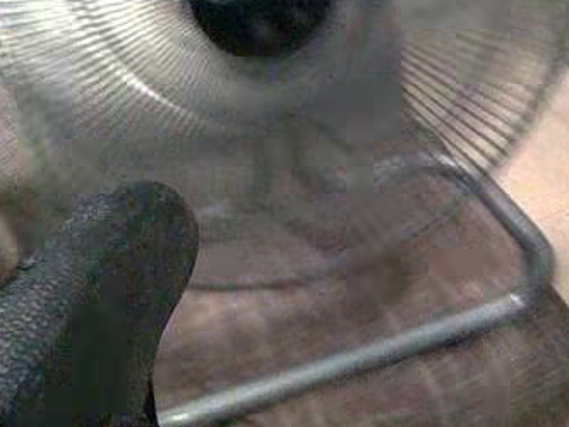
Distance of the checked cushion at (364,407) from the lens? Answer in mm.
536
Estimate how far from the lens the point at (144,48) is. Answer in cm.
36
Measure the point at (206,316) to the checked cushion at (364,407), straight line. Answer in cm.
15
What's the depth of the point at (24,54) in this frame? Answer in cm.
34
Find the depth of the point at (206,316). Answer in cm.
59
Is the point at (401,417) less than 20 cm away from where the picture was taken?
No.
